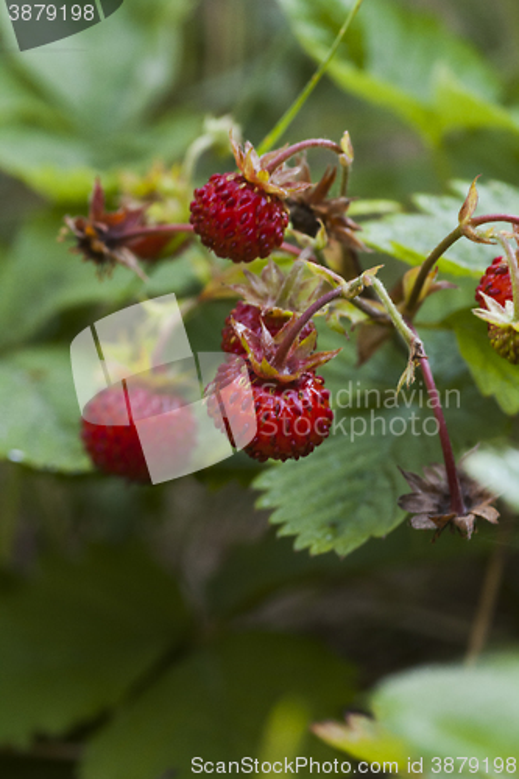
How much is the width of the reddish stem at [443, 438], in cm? 0.1 cm
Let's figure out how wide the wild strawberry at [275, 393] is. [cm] 1.3 cm
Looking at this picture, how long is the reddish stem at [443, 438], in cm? 2.1 cm
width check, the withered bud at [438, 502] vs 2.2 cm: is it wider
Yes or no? no
